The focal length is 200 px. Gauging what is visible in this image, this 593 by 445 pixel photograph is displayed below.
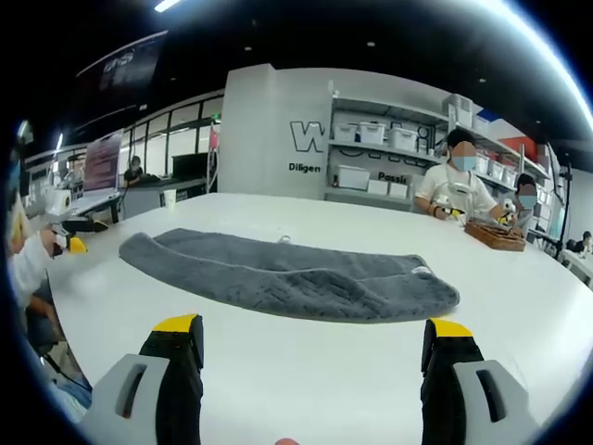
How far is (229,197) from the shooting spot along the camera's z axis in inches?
43.49

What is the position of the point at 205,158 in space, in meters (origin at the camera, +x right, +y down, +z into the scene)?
(-1.876, -1.331, 3.108)

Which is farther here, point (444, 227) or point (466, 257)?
point (444, 227)

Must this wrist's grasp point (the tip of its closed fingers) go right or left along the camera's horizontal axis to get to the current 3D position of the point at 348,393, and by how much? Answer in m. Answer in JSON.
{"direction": "right", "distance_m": 0.032}

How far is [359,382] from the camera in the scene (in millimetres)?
158

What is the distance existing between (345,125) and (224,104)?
1.94 m

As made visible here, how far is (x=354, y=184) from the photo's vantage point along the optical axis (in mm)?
2330

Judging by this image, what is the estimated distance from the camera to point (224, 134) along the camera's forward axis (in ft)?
8.54

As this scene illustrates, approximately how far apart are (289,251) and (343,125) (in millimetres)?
2124

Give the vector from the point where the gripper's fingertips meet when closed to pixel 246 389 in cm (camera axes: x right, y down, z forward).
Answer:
(-7.1, 10.4, 1.4)

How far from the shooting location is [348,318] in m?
0.26

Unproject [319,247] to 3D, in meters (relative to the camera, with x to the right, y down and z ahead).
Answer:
(0.033, 0.042, 0.506)

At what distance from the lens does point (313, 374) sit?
17.1cm

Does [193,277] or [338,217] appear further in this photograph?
[338,217]

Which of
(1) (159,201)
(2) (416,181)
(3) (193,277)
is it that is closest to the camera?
(3) (193,277)

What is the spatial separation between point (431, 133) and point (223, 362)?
127.47 inches

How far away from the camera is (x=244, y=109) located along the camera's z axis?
2.46 metres

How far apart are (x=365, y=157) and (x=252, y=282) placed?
8.741 ft

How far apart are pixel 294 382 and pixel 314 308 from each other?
4.76 inches

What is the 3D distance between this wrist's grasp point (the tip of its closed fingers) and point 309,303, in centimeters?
15.8

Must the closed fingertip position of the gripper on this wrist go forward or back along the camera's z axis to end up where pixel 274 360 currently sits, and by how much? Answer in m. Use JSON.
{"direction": "forward", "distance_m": 0.058}

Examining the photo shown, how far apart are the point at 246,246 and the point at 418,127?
2.98m

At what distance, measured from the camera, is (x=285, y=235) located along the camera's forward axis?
570mm

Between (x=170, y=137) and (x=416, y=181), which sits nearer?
(x=416, y=181)

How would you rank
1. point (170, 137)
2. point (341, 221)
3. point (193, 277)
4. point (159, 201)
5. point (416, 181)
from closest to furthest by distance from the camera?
point (193, 277) < point (341, 221) < point (416, 181) < point (159, 201) < point (170, 137)

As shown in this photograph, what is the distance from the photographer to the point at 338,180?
2371 millimetres

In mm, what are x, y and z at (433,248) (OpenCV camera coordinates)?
(410, 59, 539)
